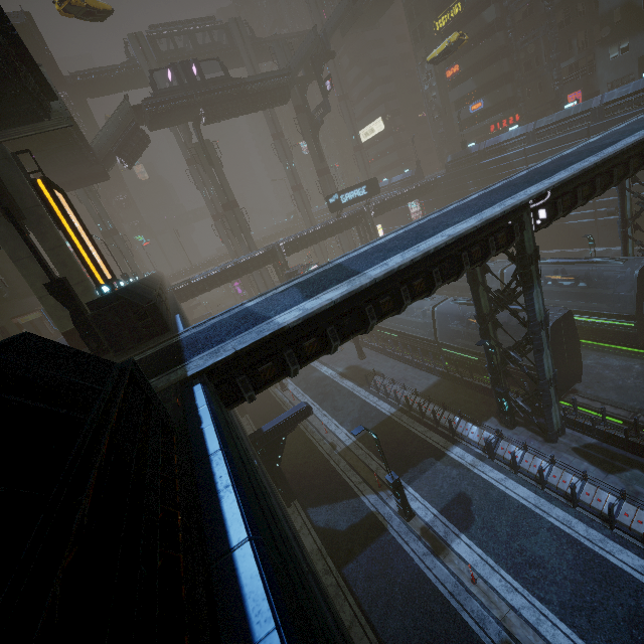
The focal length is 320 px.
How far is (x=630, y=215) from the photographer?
2056cm

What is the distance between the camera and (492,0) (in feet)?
132

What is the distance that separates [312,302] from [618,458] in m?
15.7

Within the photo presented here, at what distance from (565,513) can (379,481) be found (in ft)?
26.3

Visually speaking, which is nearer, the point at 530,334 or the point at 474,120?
the point at 530,334

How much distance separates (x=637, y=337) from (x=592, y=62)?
38687 millimetres

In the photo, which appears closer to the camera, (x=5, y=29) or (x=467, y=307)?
(x=5, y=29)

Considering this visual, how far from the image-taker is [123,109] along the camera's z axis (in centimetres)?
3378

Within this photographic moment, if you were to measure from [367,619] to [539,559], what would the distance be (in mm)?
6694

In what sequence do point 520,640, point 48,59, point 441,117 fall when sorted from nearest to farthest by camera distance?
point 520,640
point 48,59
point 441,117

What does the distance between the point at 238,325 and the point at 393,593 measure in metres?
12.1

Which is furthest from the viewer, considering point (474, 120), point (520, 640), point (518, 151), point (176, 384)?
point (474, 120)

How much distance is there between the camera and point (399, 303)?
9977mm

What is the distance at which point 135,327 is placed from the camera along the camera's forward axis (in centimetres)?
1107

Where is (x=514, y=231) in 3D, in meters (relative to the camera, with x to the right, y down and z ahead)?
(6.84, -3.20, 11.44)

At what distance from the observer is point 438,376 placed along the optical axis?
2381cm

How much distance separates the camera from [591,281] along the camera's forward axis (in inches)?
810

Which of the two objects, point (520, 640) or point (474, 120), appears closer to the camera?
point (520, 640)

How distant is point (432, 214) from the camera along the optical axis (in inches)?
566

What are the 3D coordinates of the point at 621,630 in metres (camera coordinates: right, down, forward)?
(8.86, 9.13, 9.53)

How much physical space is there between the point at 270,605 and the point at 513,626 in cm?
1318

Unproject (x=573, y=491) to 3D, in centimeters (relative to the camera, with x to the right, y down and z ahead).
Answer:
(974, 658, 1249)

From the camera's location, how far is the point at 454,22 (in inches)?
1762
